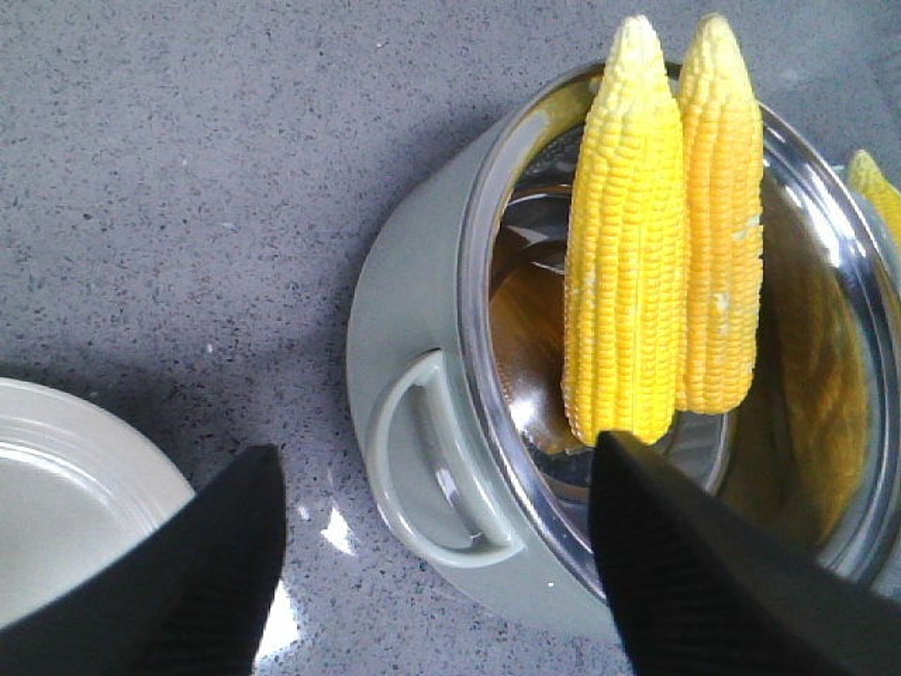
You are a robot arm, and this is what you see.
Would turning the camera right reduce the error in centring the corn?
yes
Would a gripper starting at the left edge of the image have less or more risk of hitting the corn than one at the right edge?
less
